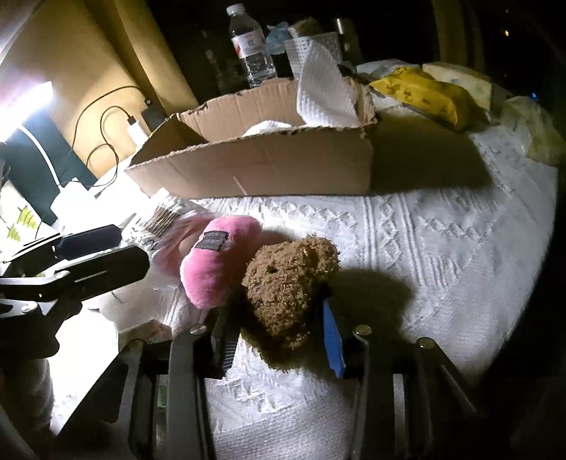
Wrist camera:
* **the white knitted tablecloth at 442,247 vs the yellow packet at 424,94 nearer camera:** The white knitted tablecloth
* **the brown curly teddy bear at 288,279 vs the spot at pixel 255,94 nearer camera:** The brown curly teddy bear at 288,279
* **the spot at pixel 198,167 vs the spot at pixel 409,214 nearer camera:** The spot at pixel 409,214
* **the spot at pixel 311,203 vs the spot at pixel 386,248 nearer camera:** The spot at pixel 386,248
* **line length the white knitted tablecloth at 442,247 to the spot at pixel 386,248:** 0.044 meters
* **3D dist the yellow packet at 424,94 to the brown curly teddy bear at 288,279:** 0.288 meters
